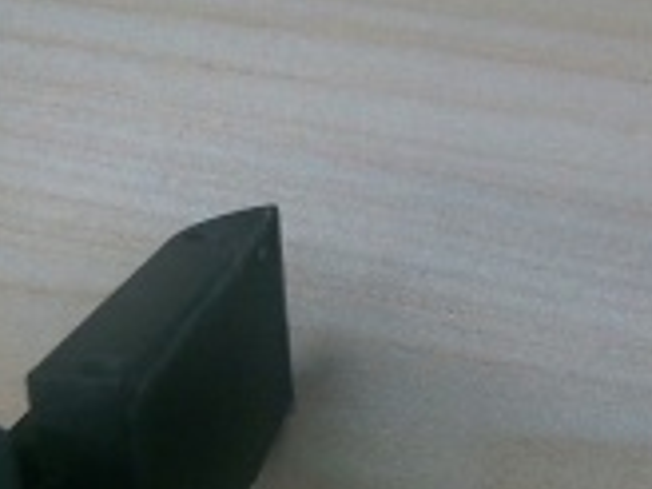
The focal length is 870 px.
Can you tell how far the surface at <351, 1> is from the camera?
[A] 2 inches [B] 3 inches [C] 5 inches
C
How far apart, point to point, are the surface at <196, 280> and the surface at <538, 335>?
[A] 1 inch [B] 2 inches
B
Guess how far the surface at <538, 335> is from the lens.
[A] 3 inches [B] 4 inches
B
Is the distance from the camera to the surface at <494, 29> smaller than the distance from the camera to the surface at <240, 256>?
[A] No [B] Yes
A
The surface at <196, 280> is how far from the camera?
[A] 5 inches [B] 3 inches [C] 2 inches
B
Checking: how far is the surface at <351, 1> from the surface at <494, 29> (inches)? Roughly is fine.
1 inch
Which of the surface at <411, 327> and the surface at <228, 467> is at the front, depth-wise?
[A] the surface at <228, 467> [B] the surface at <411, 327>
A
